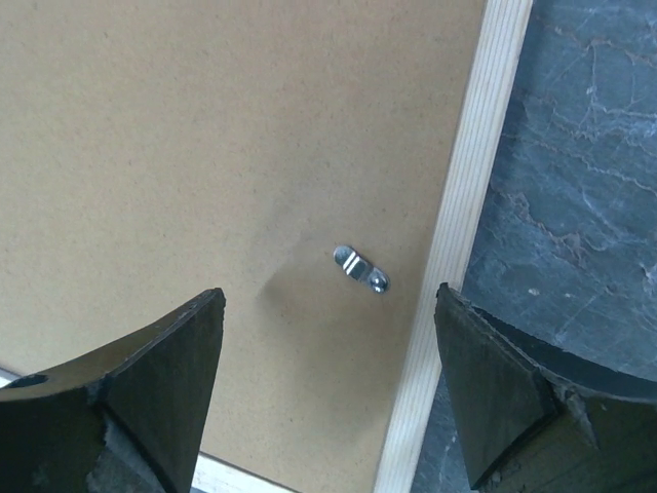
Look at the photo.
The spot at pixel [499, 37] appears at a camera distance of 14.9 cm.
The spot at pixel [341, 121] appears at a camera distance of 16.9 cm.
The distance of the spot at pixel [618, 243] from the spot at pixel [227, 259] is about 14.9 cm.
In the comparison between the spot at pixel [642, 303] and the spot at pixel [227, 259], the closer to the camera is the spot at pixel [642, 303].
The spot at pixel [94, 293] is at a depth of 21.1 cm.
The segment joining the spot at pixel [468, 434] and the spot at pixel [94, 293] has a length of 17.8 cm.
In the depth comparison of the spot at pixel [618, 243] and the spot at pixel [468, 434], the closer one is the spot at pixel [468, 434].
